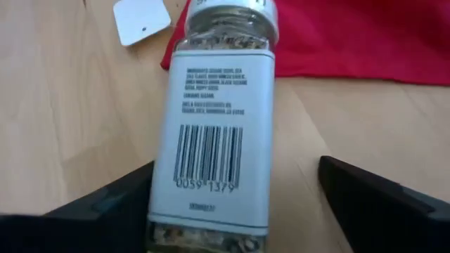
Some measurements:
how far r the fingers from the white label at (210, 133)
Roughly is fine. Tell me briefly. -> Approximately 4 cm.
